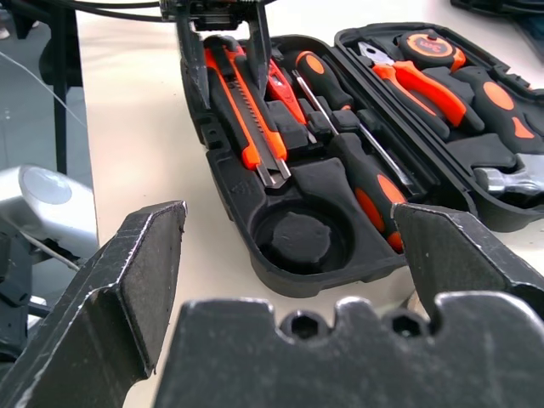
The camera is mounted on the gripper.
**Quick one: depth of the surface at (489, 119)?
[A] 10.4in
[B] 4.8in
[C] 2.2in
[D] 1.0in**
A

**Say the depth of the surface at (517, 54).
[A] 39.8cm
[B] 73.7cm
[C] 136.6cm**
A

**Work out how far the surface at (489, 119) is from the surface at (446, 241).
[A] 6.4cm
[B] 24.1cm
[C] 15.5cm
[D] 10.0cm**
B

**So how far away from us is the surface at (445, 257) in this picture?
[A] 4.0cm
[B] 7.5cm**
B

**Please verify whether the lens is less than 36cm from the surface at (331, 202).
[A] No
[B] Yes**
B

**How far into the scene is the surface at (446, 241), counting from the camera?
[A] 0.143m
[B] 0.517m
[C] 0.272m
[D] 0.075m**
D

